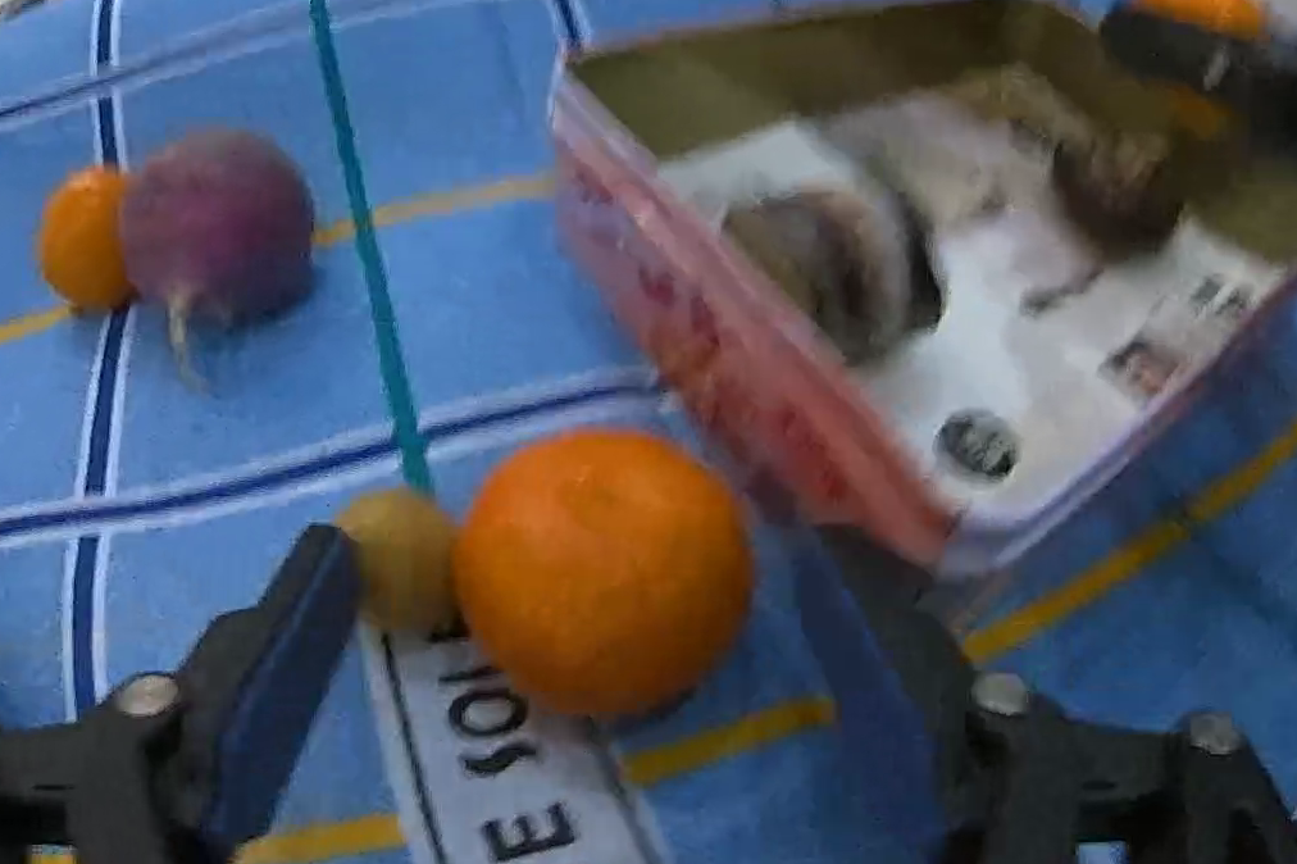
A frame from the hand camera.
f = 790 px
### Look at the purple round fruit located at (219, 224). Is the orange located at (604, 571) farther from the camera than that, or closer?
closer

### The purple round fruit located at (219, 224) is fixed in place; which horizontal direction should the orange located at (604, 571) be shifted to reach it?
left

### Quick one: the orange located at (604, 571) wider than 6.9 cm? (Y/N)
N

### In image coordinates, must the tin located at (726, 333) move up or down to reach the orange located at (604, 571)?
down

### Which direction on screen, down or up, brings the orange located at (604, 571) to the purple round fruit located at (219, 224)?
up

